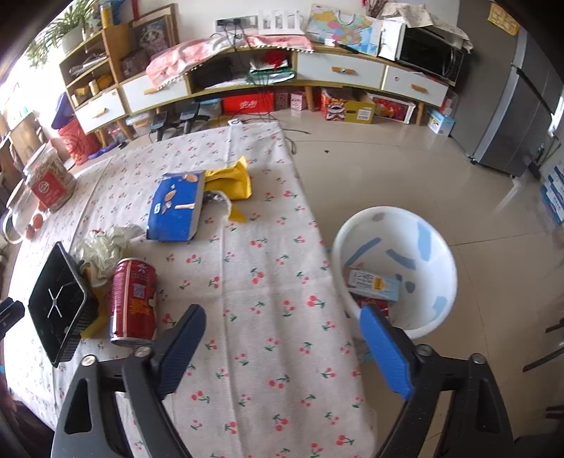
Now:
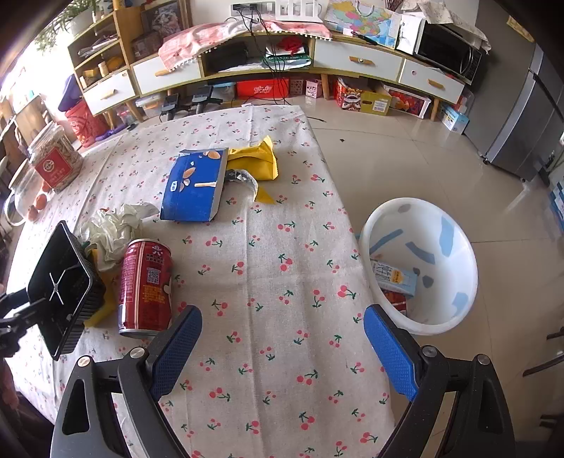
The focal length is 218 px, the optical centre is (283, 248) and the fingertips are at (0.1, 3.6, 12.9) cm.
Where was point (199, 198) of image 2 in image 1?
[179, 220]
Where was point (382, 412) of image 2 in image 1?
[356, 416]
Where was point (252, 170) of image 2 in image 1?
[227, 191]
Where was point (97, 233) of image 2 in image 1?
[90, 253]
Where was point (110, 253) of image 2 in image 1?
[102, 271]
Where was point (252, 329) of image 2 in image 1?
[227, 337]
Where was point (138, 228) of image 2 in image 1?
[127, 248]
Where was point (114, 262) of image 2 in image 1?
[106, 279]
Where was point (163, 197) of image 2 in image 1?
[148, 218]
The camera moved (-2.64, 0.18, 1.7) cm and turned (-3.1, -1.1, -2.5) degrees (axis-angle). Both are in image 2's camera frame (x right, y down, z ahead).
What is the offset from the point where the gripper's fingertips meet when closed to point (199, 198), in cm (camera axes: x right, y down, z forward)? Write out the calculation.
In image 1: (179, 220)
Lens distortion: too large to triangulate
Depth by eye ≈ 22.4 cm
Right of the camera ≈ -9.3 cm
Down from the camera ≈ -5.4 cm
Offset = (right, down, depth) - fingertips = (-9.3, -5.4, 22.4) - (0.1, 3.6, 12.9) = (-9.4, -9.0, 9.5) cm
Between the fingers? no
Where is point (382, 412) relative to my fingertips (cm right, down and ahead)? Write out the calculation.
In image 1: (356, 416)
Lens distortion: too large to triangulate
Depth by eye ≈ 14.3 cm
Right of the camera ≈ 9.2 cm
Down from the camera ≈ 15.3 cm
Offset = (right, down, depth) - fingertips = (9.2, 15.3, 14.3) - (0.1, 3.6, 12.9) = (9.1, 11.7, 1.4) cm
Between the fingers? no
